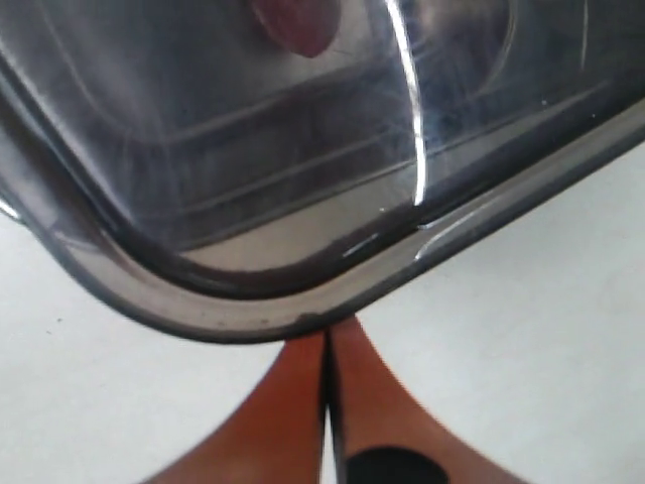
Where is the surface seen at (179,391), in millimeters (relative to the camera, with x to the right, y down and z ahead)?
(-53, 65, 189)

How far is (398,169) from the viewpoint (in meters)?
0.19

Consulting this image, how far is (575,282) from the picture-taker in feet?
0.76

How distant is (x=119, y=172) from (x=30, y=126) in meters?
0.03

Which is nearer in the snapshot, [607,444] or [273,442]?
[273,442]

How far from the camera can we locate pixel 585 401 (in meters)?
0.26

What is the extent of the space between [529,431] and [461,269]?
0.338 feet

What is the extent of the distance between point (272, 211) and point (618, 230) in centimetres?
16.1

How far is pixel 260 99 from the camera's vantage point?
6.61 inches

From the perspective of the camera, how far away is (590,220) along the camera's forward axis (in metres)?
0.22

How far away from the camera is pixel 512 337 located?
9.04 inches

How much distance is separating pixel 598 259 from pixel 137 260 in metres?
0.20

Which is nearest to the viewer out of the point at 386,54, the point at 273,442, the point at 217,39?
the point at 273,442

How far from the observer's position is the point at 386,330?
0.683 feet

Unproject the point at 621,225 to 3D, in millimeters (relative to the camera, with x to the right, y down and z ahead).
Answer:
(137, 3, 229)

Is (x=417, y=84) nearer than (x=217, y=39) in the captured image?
No

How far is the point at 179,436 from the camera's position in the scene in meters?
0.19

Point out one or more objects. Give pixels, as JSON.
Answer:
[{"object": "sausage", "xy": [294, 22]}]
